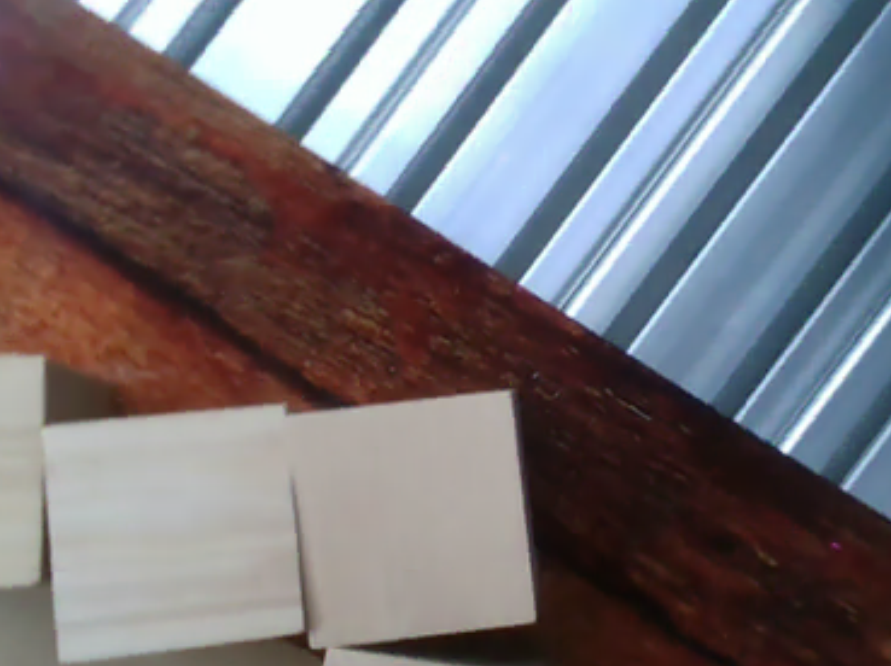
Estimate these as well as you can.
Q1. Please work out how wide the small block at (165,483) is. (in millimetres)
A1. ~59mm.

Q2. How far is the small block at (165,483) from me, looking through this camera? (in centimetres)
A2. ~27.4cm.

